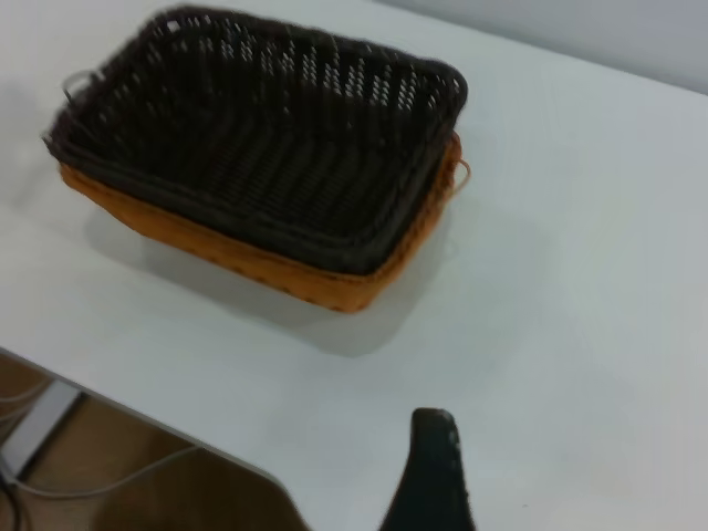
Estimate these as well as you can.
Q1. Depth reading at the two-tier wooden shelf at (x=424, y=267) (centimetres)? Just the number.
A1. can't see any two-tier wooden shelf

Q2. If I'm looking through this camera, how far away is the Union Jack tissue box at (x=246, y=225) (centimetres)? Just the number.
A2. can't see any Union Jack tissue box

